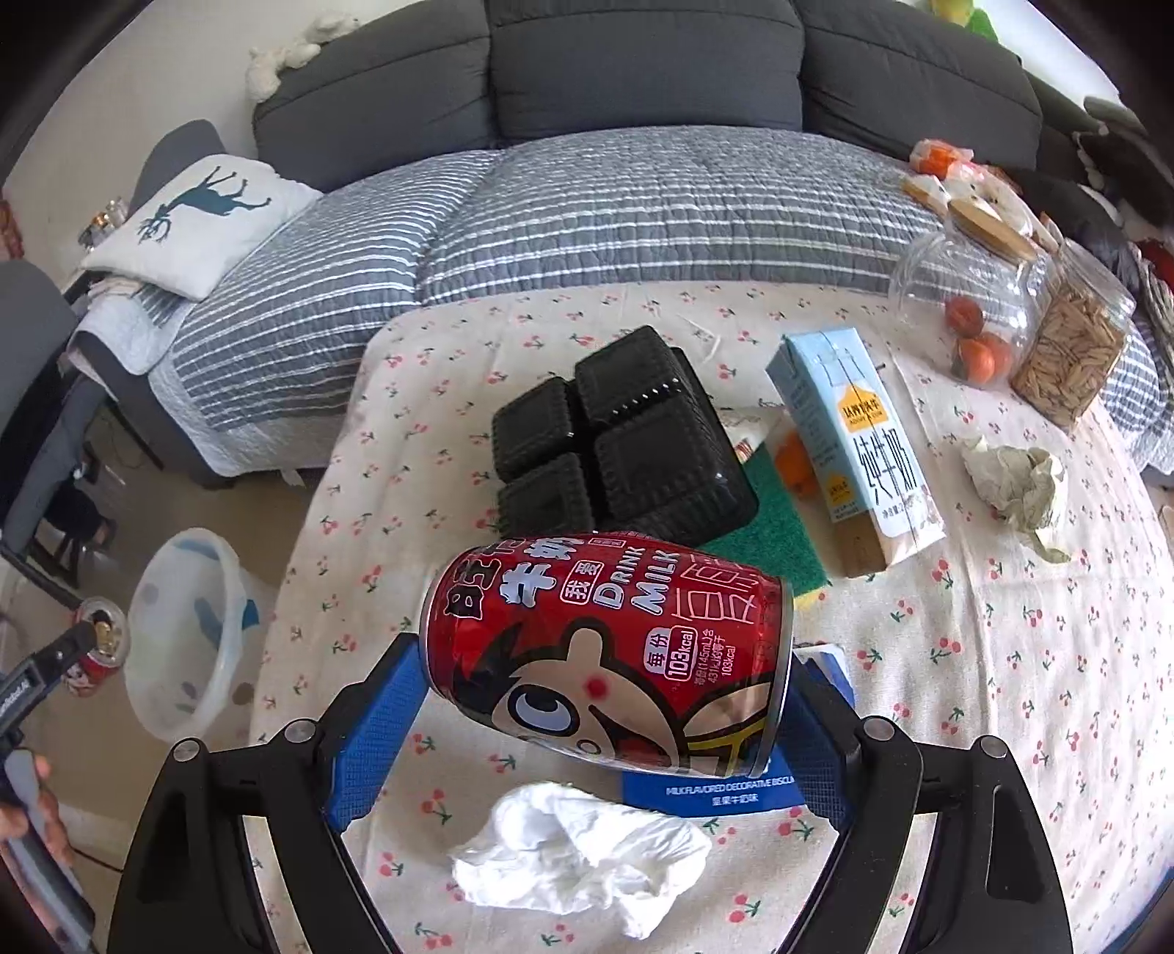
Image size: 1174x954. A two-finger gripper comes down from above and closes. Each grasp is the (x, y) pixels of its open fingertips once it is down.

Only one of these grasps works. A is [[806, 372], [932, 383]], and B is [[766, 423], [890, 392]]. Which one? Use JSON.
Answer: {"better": "B", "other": "finger_hits_object"}

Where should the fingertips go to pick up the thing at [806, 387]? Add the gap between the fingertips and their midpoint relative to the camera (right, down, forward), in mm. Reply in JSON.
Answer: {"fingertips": [[787, 453], [922, 466]], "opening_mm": 80, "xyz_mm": [135, -29, 196]}

